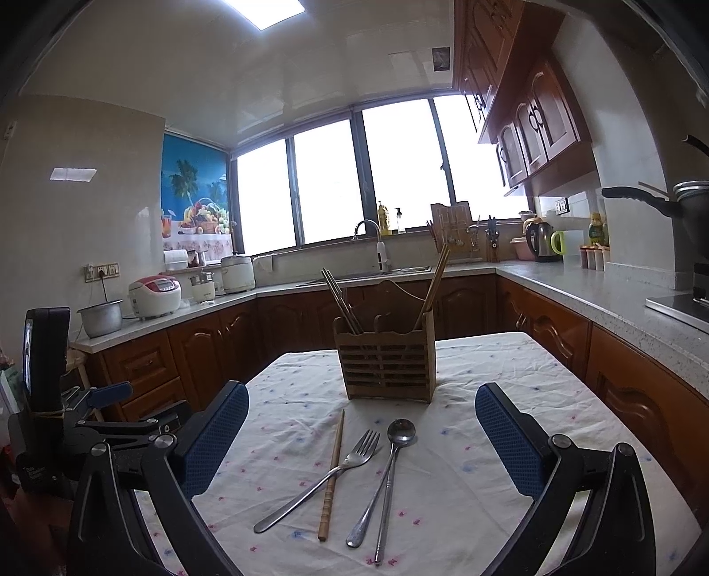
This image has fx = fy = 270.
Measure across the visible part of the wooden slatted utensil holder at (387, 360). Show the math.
Physical size ≈ 18.8 cm
Edge pixels: (382, 282), (386, 397)
Apparent size = √((386 − 382)² + (397 − 282)²) = 115 px
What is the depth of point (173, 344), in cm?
103.5
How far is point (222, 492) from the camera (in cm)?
22.7
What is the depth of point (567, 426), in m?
0.239
